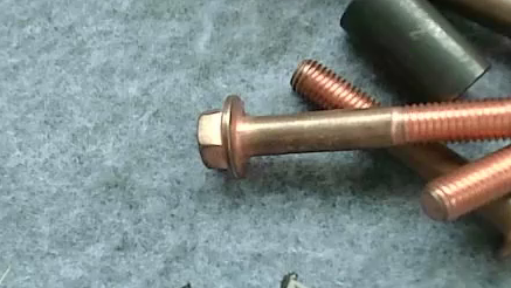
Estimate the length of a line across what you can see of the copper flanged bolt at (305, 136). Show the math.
Real span ≈ 6.7 cm
Opposite edges: (198, 136), (495, 138)
Apparent span = √((495 − 198)² + (138 − 136)²) = 297 px
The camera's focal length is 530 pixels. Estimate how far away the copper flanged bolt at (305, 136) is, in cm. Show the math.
Depth = focal length × real span / apparent span = 530 × 6.7 / 297 = 12.0 cm
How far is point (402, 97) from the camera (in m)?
0.138
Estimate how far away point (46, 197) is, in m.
0.147
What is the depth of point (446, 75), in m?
0.123
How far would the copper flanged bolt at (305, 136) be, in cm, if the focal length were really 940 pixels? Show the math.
Depth = focal length × real span / apparent span = 940 × 6.7 / 297 = 21.2 cm
